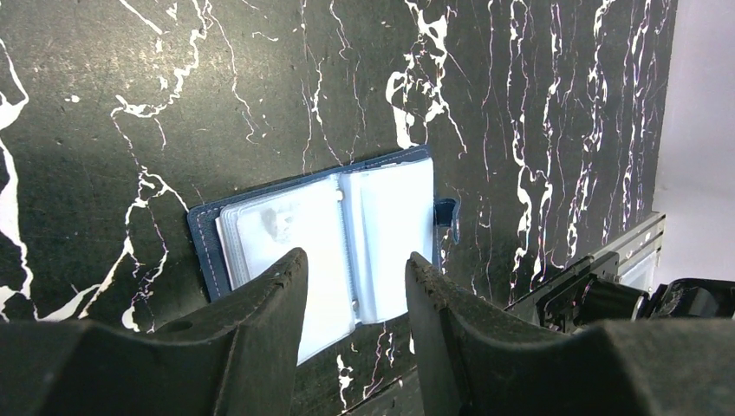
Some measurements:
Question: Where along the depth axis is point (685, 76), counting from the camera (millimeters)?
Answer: 546 millimeters.

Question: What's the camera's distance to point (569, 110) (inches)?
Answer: 14.6 inches.

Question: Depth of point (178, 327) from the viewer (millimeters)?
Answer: 71 millimeters.

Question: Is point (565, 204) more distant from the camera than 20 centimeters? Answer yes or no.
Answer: Yes.

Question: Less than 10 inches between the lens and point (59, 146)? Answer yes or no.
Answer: Yes.

